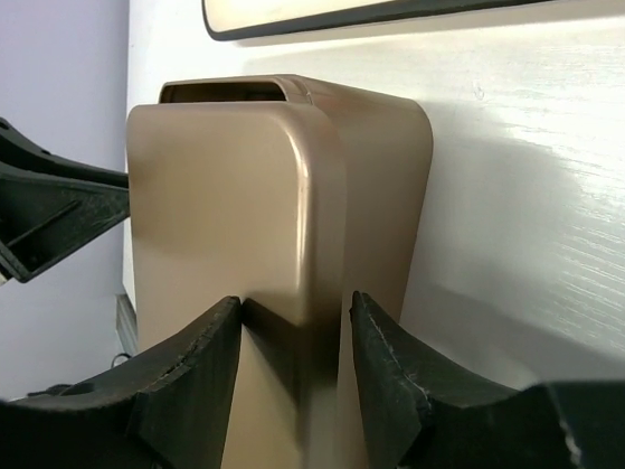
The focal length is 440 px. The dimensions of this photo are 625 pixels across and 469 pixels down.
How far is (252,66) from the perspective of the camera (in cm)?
30.0

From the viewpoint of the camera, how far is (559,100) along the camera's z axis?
122 millimetres

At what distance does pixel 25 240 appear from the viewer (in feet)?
0.882

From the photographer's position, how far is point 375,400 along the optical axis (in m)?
0.104

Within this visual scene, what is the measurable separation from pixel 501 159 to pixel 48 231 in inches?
10.26

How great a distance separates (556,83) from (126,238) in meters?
0.761

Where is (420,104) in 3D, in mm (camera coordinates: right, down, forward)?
(41, -49, 168)

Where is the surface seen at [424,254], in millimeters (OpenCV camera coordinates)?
(42, 8, 168)

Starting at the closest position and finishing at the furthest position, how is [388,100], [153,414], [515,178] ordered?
[153,414]
[515,178]
[388,100]

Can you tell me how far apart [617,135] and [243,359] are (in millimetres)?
128

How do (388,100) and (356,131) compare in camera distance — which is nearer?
(356,131)

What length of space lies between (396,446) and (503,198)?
90 mm

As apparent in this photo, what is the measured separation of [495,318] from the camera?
141mm

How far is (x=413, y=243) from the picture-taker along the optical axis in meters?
0.170

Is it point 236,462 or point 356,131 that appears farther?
point 236,462

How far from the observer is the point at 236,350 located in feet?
0.461

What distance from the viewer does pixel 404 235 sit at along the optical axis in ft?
0.536

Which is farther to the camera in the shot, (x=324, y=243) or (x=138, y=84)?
(x=138, y=84)

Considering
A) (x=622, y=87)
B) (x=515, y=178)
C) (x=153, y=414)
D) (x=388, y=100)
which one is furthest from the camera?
(x=388, y=100)

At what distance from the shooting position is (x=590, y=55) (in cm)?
11.5

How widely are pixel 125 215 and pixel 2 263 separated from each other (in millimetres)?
76

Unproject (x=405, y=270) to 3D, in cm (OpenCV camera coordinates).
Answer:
(3.6, 1.4, 17.1)

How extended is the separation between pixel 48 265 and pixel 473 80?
0.264 metres
